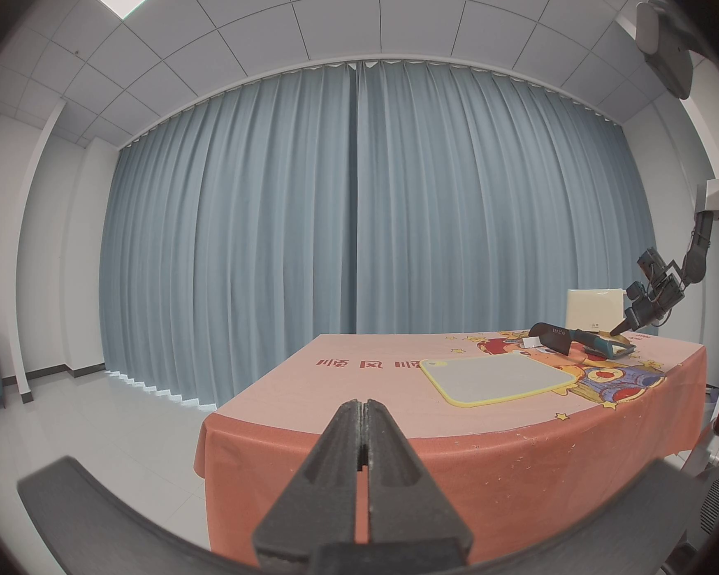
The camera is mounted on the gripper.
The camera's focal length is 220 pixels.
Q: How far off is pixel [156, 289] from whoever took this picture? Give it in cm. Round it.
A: 135 cm
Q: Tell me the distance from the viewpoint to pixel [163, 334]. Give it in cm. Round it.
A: 133 cm
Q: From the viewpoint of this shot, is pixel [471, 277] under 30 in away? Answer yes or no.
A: no
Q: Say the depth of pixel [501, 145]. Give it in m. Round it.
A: 1.18 m
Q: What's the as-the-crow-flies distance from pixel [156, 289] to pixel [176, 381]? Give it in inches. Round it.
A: 31 in
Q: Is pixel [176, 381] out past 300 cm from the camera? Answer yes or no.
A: no
